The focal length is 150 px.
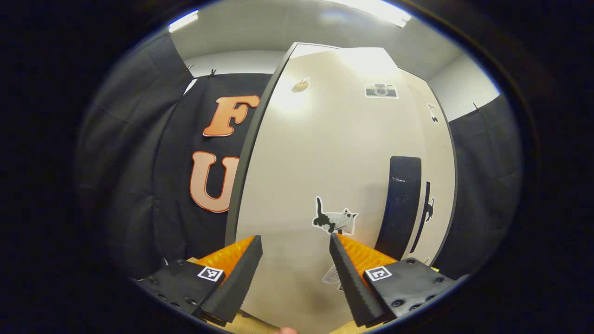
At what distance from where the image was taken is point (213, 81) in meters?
0.637

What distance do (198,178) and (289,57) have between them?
26.00 inches

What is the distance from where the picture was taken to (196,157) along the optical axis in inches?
22.96

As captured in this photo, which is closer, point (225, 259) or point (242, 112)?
point (225, 259)

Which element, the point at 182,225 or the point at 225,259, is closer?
the point at 225,259

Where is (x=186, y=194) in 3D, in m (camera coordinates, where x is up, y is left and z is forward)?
(-0.143, 0.557, 0.590)

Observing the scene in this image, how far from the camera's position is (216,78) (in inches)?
25.11

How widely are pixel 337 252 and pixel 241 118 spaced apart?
0.694 m

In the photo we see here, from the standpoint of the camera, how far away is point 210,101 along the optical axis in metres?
0.617

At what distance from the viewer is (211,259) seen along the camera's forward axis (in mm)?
81

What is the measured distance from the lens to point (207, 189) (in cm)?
59.2

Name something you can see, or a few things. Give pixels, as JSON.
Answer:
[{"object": "black handle", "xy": [401, 204]}]

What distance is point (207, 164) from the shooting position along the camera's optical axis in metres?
0.586

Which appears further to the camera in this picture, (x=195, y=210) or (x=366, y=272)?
(x=195, y=210)

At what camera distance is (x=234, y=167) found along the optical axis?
0.593 metres

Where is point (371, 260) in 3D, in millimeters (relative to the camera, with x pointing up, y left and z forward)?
(-79, -57, 82)

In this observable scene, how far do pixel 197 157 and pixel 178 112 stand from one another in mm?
369

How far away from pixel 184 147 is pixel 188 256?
76.3cm
